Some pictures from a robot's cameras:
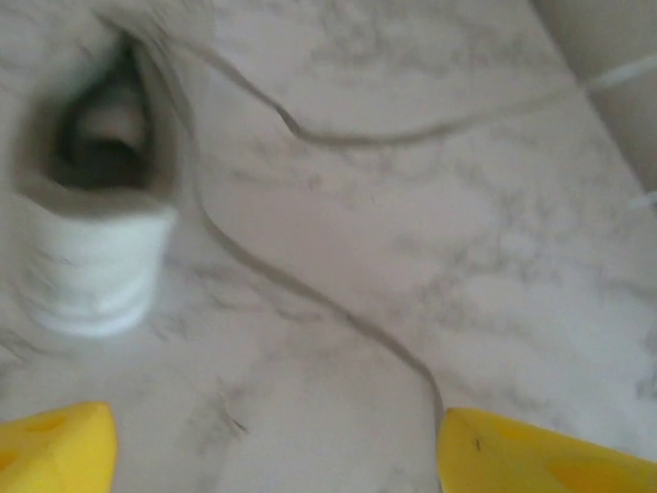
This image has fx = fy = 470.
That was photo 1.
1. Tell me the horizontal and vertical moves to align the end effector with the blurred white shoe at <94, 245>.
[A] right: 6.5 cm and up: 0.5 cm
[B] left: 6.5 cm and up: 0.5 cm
B
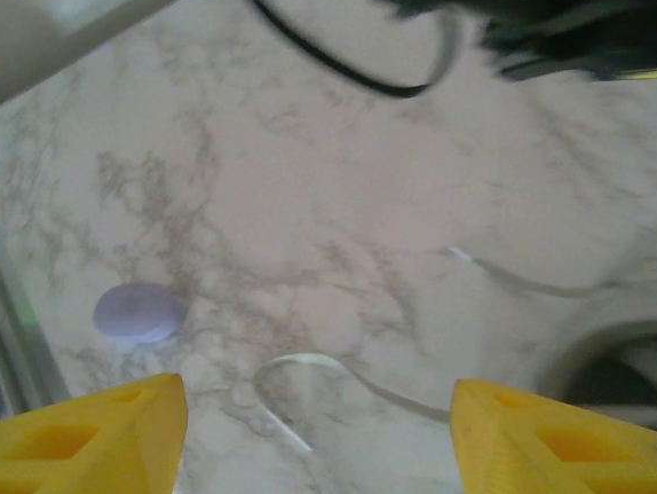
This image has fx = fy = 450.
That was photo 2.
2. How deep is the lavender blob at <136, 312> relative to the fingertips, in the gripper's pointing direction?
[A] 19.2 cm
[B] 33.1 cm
A
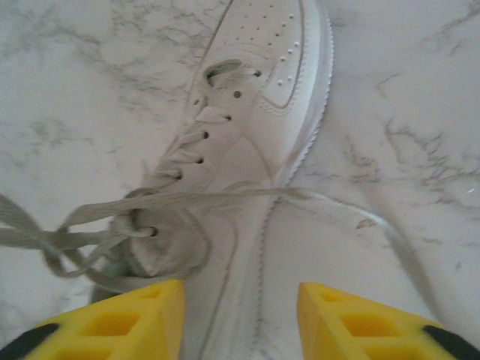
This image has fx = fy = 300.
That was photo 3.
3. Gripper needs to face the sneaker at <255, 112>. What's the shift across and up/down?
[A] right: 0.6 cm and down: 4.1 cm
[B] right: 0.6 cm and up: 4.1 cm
B
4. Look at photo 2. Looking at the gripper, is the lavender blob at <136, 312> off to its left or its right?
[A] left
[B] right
A
